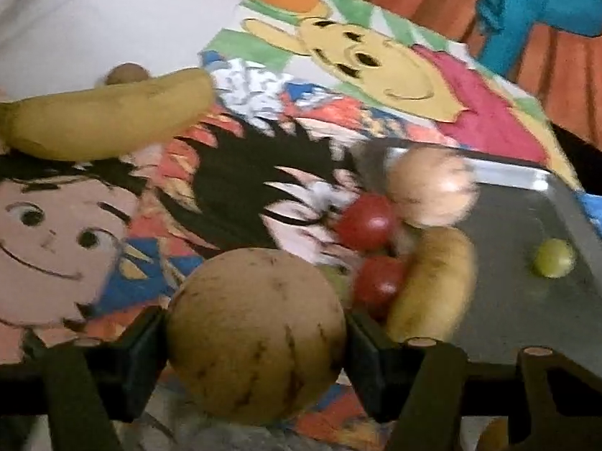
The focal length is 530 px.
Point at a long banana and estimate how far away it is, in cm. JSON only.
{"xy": [106, 122], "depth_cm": 25.0}
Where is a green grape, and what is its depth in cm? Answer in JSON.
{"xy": [554, 261], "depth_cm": 30.9}
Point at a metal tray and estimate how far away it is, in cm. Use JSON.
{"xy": [590, 316], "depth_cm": 30.3}
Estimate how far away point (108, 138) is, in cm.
25.3
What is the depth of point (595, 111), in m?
0.82
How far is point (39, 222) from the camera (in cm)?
22.3
